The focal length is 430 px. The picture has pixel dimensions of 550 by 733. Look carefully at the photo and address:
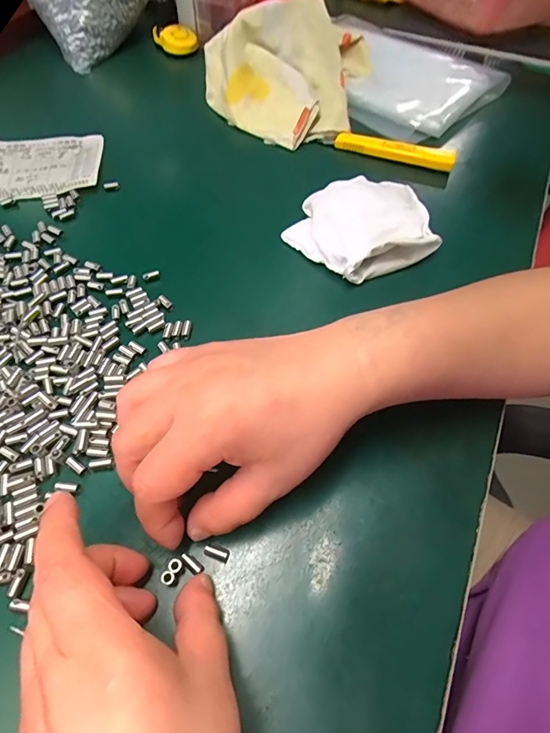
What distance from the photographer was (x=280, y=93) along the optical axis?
1.420 feet

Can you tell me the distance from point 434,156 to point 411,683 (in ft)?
1.34

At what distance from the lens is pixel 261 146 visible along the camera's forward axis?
0.44 metres

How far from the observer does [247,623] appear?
0.676 ft

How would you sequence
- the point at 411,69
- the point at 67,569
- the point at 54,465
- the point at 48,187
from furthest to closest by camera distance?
the point at 411,69
the point at 48,187
the point at 54,465
the point at 67,569

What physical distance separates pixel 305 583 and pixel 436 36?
687 millimetres

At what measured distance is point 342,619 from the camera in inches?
8.14

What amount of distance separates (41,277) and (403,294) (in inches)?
10.88

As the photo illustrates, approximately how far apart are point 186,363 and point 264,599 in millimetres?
123

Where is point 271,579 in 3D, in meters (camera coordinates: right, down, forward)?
(-0.002, 0.108, 0.217)

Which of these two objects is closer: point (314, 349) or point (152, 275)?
point (314, 349)

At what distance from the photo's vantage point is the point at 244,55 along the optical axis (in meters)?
0.45

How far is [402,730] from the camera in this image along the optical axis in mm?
184

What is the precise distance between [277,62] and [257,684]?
51.4 centimetres

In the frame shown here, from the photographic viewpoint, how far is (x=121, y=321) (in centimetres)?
29.8

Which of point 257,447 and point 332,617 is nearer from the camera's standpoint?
point 257,447

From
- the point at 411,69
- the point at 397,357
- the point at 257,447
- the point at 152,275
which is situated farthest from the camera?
the point at 411,69

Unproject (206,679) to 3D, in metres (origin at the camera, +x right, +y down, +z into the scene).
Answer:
(-0.025, 0.116, 0.158)

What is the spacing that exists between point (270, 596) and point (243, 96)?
44.8cm

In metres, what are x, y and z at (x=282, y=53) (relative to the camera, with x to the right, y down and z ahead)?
(0.007, -0.332, 0.453)

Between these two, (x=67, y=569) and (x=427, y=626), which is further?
(x=427, y=626)

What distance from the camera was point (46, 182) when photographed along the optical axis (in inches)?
15.05

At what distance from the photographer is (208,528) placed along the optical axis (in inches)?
8.08
